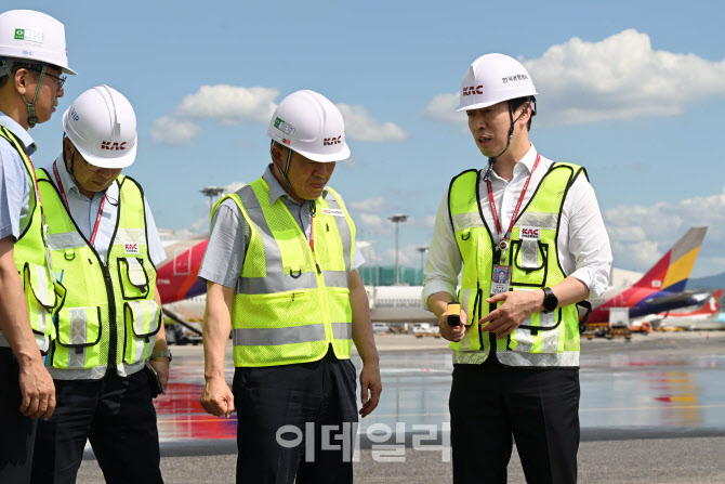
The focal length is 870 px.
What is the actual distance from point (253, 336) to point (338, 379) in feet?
1.37

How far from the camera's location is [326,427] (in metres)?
3.79

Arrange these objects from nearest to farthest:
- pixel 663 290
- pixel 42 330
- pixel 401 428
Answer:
pixel 42 330 → pixel 401 428 → pixel 663 290

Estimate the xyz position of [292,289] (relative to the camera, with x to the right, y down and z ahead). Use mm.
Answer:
(-304, 207, 3775)

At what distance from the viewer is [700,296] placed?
67562 mm

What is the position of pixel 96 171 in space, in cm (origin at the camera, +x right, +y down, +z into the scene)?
(-122, -32, 398)

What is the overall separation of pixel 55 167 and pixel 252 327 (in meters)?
1.26

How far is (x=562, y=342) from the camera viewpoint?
3779 mm

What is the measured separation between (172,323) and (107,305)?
144 feet

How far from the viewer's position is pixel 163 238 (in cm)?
7012

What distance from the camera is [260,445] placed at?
366cm

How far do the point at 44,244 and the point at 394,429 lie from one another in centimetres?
692

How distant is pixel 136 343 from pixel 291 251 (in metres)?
0.85

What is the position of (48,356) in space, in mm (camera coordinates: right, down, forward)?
(-1376, 502, 3797)

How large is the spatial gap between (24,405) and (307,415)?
115 cm

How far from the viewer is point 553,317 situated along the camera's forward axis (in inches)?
149

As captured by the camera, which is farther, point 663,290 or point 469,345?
point 663,290

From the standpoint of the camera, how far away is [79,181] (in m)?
4.02

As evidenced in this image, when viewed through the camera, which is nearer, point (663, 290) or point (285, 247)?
point (285, 247)

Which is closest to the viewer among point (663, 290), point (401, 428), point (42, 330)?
point (42, 330)

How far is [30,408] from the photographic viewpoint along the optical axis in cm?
320

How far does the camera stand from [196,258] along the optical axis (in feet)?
127
